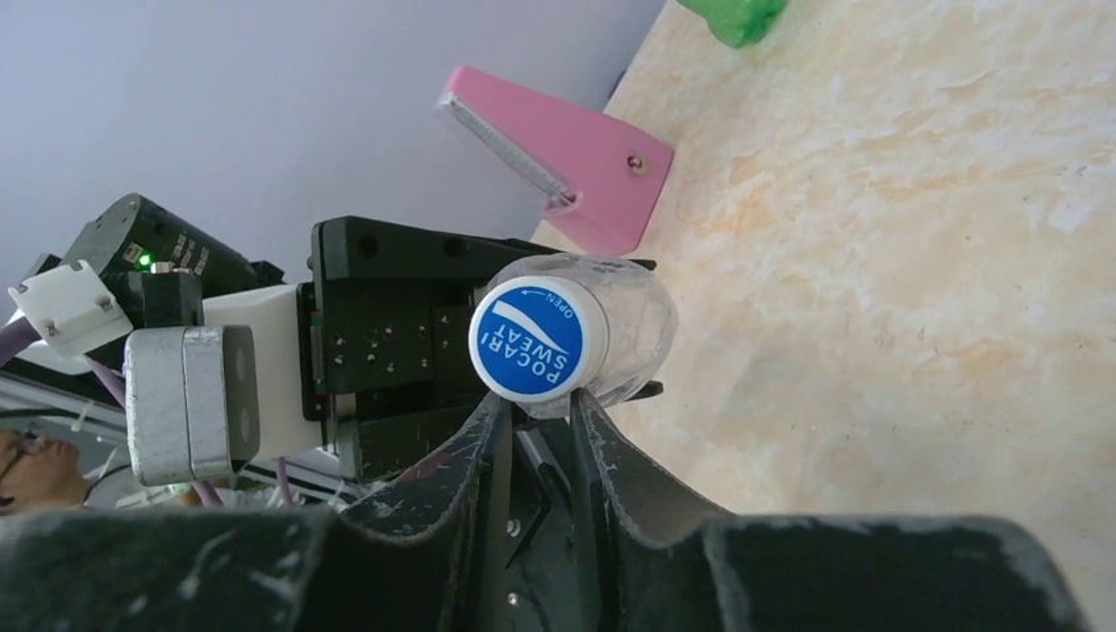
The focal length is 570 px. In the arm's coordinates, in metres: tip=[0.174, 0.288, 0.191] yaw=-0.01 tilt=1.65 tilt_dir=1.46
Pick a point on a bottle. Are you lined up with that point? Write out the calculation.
Bottle: at (575, 316)
Going straight down, the gripper lands at: (905, 576)
Gap right in the image ≈ 0.028 m, ignoring height (the point only appears left of the landing spot because of the viewpoint)
Gap up in the image ≈ -0.002 m
Image right, in the arm's axes = (cos(yaw), sin(yaw)) = (cos(-0.01), sin(-0.01)) = (1.000, -0.010)
Image up, in the arm's axes = (-sin(yaw), cos(yaw)) = (0.010, 1.000)
Move = gap right × image right + gap up × image up = 0.028 × (1.000, -0.010) + (-0.002) × (0.010, 1.000) = (0.028, -0.002) m
Goal = tip + move = (0.174, 0.288) + (0.028, -0.002) = (0.202, 0.286) m
Distance to move = √(0.028² + (-0.002)²) = 0.028 m
Lined up (within 0.02 m)? 0.028 ≥ 0.02, so no
